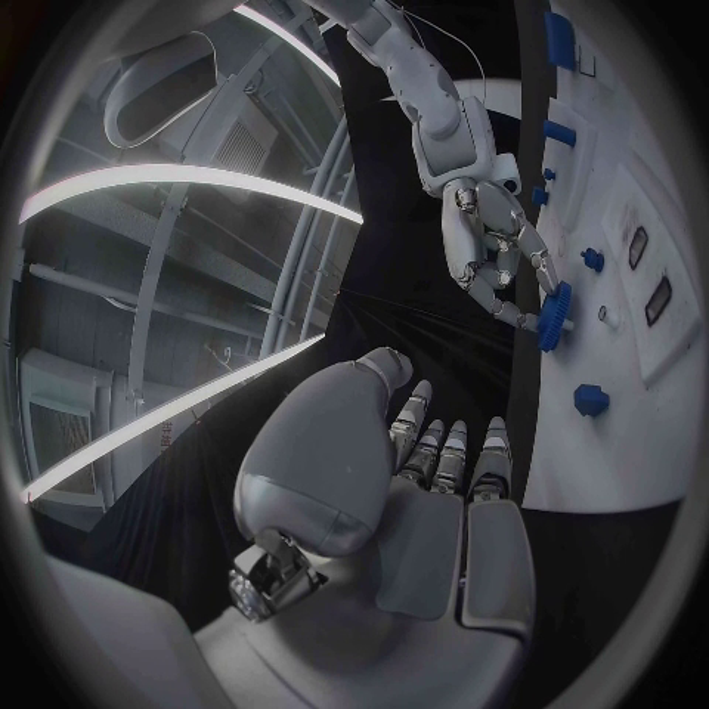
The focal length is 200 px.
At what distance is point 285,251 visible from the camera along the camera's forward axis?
257.3 centimetres

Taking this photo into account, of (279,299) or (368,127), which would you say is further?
(279,299)

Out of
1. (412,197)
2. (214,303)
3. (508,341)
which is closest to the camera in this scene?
(508,341)

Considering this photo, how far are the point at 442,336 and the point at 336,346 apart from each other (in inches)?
29.80

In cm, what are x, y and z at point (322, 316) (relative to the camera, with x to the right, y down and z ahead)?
(-56.7, -52.0, 330.7)

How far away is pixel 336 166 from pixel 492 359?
2.883 m

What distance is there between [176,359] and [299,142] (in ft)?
9.096

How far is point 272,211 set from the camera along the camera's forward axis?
2218mm

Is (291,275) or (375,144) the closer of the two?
(375,144)

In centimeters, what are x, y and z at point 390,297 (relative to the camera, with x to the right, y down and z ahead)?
(24.0, -33.4, 141.4)

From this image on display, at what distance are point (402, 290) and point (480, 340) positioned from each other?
599 mm

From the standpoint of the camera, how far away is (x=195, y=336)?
1.892 meters

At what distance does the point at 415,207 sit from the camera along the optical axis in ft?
4.385

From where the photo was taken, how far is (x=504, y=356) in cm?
94.6

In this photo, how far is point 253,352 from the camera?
2.635m

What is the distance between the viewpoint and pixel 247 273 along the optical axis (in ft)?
7.234

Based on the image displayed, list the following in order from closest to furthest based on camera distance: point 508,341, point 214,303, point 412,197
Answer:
point 508,341 → point 412,197 → point 214,303

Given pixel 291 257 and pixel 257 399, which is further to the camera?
pixel 291 257

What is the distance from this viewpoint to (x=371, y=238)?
1642 millimetres

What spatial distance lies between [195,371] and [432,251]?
2669 millimetres

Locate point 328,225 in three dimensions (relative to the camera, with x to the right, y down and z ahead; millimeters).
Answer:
(-436, -1609, 2859)

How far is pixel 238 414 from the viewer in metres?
0.941

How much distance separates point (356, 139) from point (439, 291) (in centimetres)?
106.3
